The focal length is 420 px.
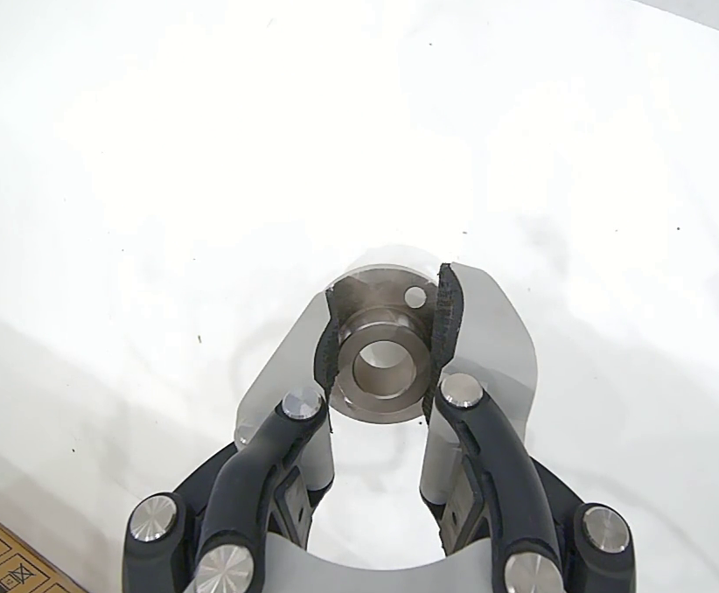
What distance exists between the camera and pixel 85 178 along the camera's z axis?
7.91 inches

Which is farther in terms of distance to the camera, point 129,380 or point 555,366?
point 129,380

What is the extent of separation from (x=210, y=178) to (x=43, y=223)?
0.346 ft

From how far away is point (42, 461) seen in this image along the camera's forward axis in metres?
0.255

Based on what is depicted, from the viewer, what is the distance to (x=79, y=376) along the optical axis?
22.8 centimetres

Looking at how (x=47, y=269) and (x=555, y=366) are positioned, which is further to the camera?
(x=47, y=269)

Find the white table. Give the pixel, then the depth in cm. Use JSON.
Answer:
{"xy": [207, 131], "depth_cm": 17.2}

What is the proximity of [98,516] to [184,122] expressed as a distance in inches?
8.75

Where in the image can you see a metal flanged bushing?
(382, 359)

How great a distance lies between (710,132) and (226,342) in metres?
0.192

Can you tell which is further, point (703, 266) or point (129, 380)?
point (129, 380)

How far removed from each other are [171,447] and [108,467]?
50 mm

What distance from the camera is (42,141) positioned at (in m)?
0.207

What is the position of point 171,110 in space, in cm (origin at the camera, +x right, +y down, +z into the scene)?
(-7.9, -7.6, 17.6)

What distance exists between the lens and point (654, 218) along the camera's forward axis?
0.120 metres

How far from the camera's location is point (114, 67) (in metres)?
0.183

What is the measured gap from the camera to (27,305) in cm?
23.3

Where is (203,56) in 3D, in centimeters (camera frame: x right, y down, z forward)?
(-6.3, -9.4, 16.6)

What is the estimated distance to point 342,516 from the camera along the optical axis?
7.20 inches
